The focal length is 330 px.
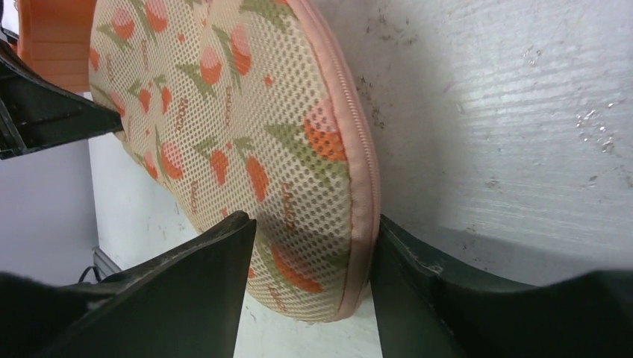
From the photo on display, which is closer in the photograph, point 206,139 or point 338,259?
point 338,259

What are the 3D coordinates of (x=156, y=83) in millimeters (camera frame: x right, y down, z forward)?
(-116, -70, 236)

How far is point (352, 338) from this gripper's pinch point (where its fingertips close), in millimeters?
83

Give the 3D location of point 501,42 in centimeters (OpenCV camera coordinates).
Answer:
(6.8, -4.9, 11.6)

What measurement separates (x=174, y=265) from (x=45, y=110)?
0.958 feet

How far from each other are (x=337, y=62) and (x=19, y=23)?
16.31 inches

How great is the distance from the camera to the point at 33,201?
66.4cm

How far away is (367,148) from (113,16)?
0.268 m

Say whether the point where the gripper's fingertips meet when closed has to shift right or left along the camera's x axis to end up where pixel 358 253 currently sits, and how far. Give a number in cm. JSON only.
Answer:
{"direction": "right", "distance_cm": 2.0}

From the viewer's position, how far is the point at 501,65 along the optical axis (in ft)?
0.382

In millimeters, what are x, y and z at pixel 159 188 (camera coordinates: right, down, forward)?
(-185, 12, 386)

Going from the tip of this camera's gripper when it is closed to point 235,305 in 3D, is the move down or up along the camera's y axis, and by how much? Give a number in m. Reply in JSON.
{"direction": "down", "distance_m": 0.028}

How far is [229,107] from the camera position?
0.162 m

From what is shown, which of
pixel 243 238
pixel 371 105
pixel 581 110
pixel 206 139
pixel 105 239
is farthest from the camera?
pixel 105 239

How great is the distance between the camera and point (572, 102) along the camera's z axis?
10.3 centimetres

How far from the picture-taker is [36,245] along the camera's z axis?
0.673 m

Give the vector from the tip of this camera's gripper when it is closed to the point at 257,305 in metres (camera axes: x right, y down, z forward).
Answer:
(-0.041, 0.080, 0.101)

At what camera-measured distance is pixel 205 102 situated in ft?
0.618

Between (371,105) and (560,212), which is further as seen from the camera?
(371,105)

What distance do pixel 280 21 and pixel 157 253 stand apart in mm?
382

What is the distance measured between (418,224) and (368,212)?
0.140ft

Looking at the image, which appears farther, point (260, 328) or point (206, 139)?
point (260, 328)

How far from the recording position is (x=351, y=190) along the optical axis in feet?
0.368

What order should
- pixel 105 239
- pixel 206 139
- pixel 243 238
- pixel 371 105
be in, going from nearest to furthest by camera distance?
pixel 243 238 < pixel 371 105 < pixel 206 139 < pixel 105 239

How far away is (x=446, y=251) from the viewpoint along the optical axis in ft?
0.451

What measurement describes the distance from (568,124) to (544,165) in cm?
1.5

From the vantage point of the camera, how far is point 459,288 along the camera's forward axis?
6.1 cm
